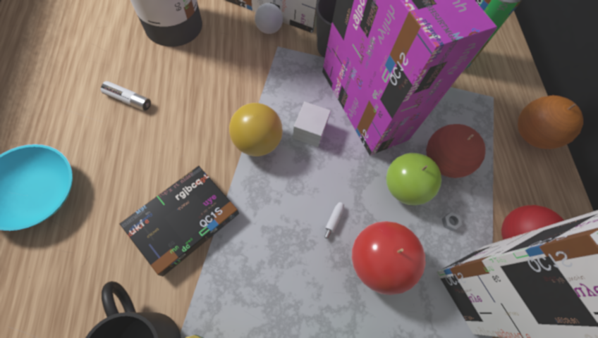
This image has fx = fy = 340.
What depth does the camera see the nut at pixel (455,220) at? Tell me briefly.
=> Estimated at 43.0 cm.
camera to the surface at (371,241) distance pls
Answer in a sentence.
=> I'd say 35.2 cm.
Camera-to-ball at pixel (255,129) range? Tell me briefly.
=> Somewhere near 39.5 cm.
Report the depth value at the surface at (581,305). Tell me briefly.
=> 23.5 cm, roughly.
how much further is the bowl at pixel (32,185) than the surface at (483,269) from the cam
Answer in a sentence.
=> The bowl at pixel (32,185) is 9.2 cm farther back.
